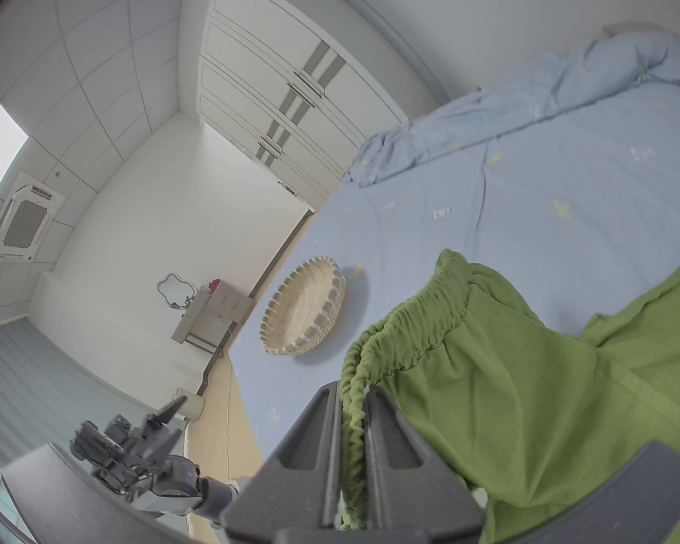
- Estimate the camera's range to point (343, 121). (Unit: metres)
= 1.23
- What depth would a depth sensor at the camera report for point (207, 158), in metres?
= 2.96
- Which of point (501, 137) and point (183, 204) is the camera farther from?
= point (183, 204)
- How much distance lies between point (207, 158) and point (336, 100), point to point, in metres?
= 2.92
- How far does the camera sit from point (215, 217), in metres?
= 3.10
